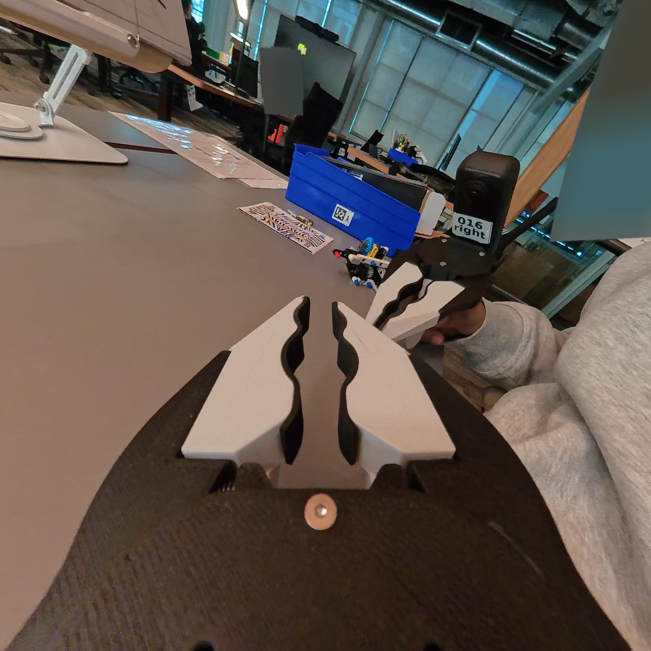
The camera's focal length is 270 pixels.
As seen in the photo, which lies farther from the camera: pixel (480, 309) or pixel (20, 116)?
pixel (20, 116)
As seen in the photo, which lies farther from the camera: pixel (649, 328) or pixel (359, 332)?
pixel (649, 328)
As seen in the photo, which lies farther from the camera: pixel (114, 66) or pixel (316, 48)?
pixel (316, 48)
